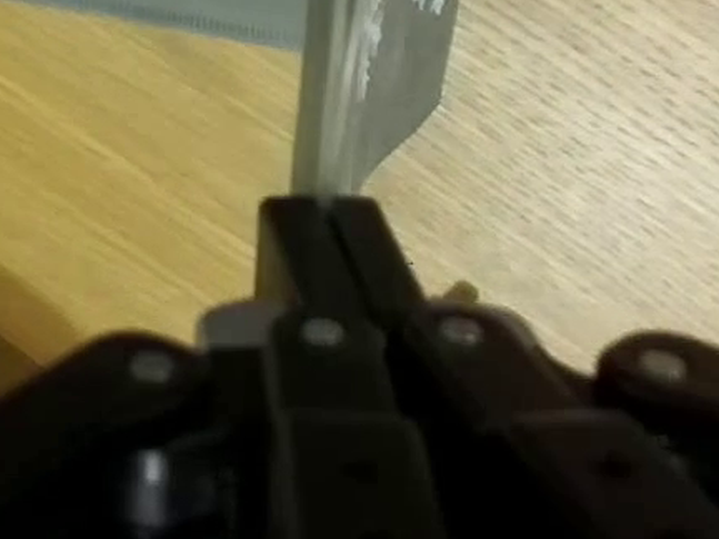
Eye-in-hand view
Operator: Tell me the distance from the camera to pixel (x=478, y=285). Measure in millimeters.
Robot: ~386 millimeters.
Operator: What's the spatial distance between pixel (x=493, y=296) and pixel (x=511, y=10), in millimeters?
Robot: ~91 millimeters.
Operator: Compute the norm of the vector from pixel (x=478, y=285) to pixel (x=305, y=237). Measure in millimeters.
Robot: ~233 millimeters.
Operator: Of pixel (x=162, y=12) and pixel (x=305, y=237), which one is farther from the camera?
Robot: Pixel (x=162, y=12).
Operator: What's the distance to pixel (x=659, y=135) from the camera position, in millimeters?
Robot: ~357 millimeters.
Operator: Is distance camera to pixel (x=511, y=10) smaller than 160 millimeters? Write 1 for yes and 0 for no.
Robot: 0
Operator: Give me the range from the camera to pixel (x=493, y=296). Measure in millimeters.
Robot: ~388 millimeters.
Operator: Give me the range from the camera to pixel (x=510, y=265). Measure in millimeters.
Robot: ~382 millimeters.
